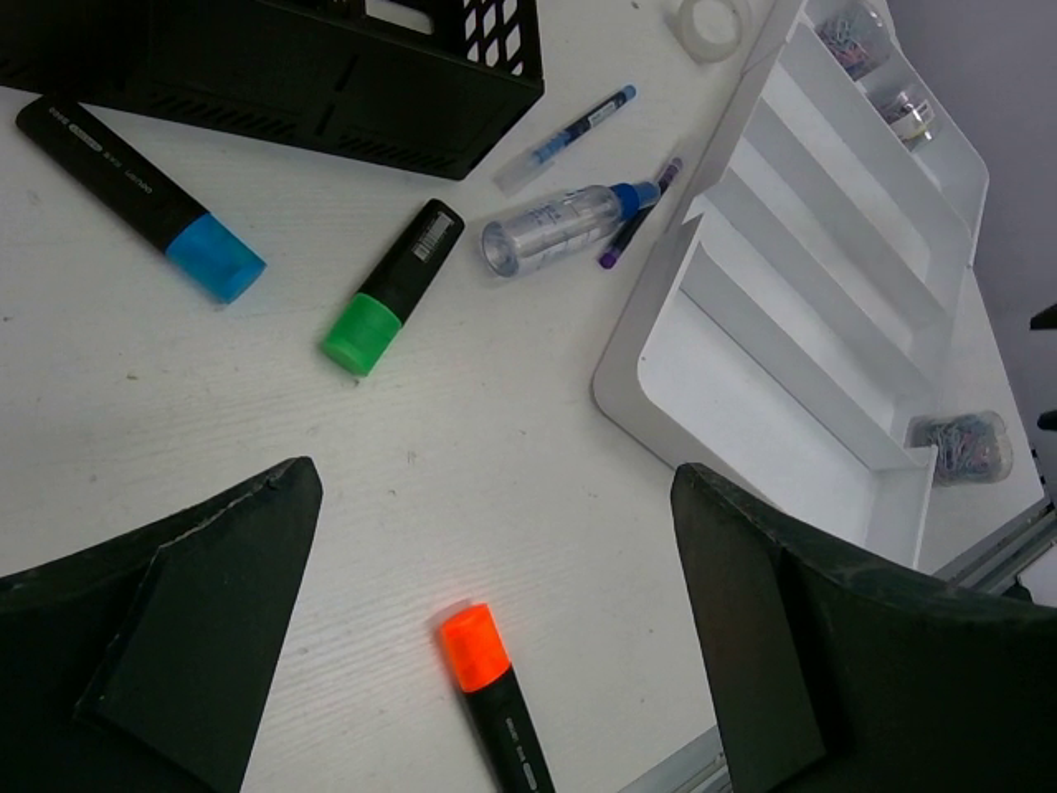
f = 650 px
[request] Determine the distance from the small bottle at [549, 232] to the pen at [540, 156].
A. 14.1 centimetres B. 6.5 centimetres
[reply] B
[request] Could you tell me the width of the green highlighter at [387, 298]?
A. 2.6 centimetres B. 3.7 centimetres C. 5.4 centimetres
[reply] A
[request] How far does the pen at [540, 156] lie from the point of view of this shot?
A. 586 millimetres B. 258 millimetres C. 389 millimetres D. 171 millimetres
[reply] C
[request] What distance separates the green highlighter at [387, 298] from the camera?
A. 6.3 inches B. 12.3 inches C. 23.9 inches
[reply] B
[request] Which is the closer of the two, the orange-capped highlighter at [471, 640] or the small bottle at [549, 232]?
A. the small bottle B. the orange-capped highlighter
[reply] B
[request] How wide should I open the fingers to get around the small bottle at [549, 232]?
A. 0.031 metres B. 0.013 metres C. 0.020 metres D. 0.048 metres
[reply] A
